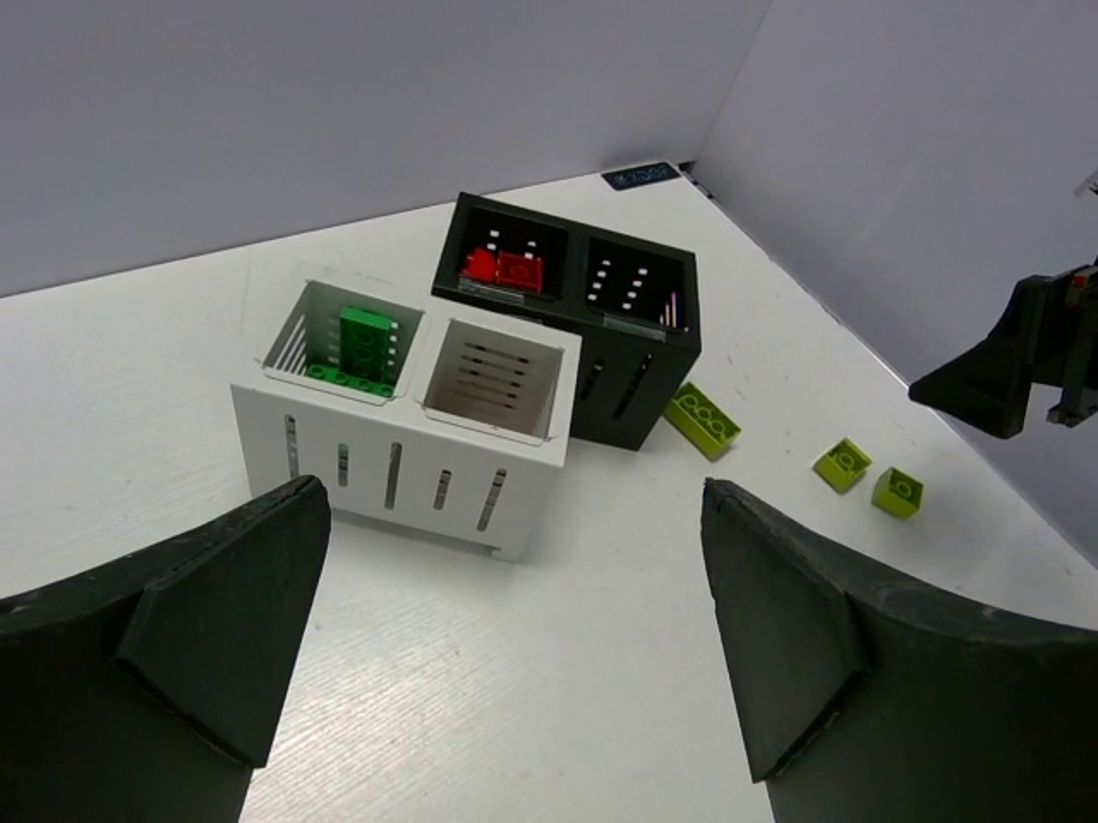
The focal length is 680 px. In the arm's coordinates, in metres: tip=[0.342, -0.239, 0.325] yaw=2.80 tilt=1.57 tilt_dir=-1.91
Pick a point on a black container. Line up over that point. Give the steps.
Black container: at (615, 290)
Spot straight below the gripper: (398, 780)
Offset right in the picture ≈ 0.120 m
Offset up in the picture ≈ 0.349 m
Picture right, in the arm's axes = (cos(yaw), sin(yaw)) = (cos(2.80), sin(2.80)) = (-0.942, 0.335)
Picture up, in the arm's axes = (-sin(yaw), cos(yaw)) = (-0.335, -0.942)
Move = offset right × picture right + offset up × picture up = 0.120 × (-0.942, 0.335) + 0.349 × (-0.335, -0.942) = (-0.230, -0.289) m
New position = tip + move = (0.342, -0.239) + (-0.230, -0.289) = (0.112, -0.528) m
Length of the move = √((-0.230)² + (-0.289)²) = 0.369 m
Lined up to begin with (within 0.02 m)? 0.369 ≥ 0.02, so no
